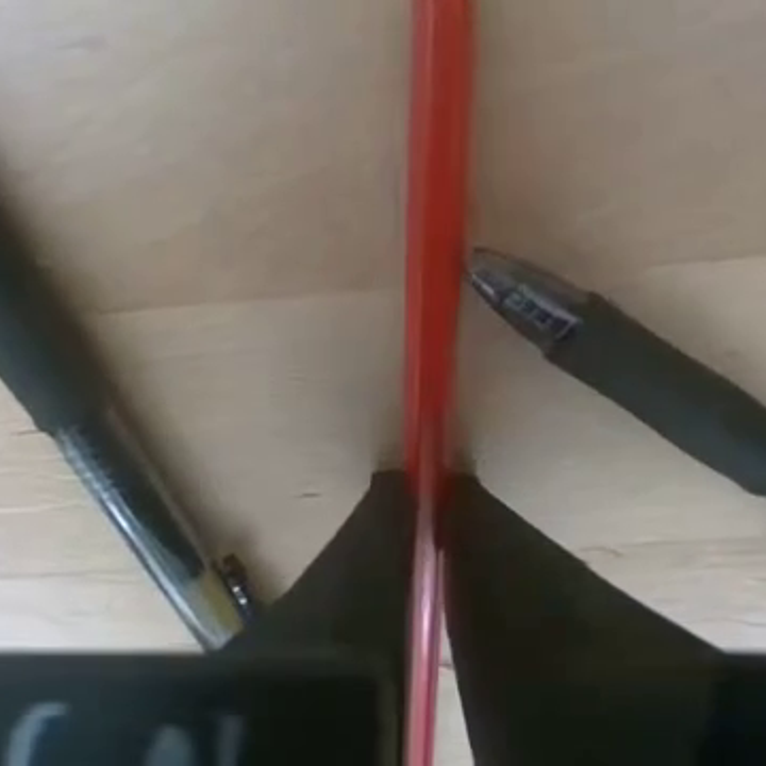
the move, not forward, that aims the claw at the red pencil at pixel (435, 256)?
0.1 inches to the left / 1.5 inches up
